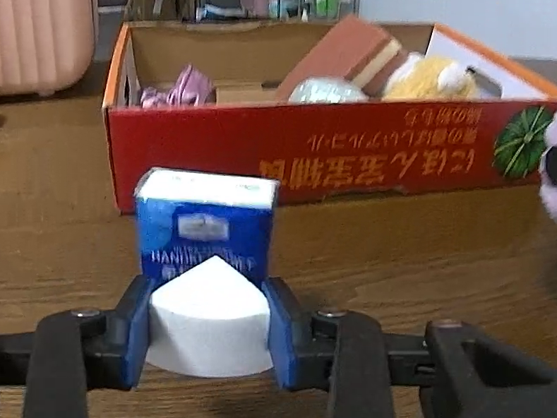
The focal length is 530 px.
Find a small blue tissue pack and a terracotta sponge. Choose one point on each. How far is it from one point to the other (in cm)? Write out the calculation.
Small blue tissue pack: at (192, 218), depth ≈ 16.1 cm
Terracotta sponge: at (356, 52), depth ≈ 38.7 cm
Offset across the image ≈ 15.4 cm
Depth offset = 38.7 − 16.1 = 22.6 cm
Distance = √(offset across the image² + depth offset²) = √(15.4² + 22.6²) = 27.3 cm
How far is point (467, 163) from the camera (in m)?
0.332
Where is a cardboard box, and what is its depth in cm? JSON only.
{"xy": [321, 151], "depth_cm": 31.4}
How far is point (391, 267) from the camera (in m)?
0.275
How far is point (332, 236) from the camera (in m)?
0.303
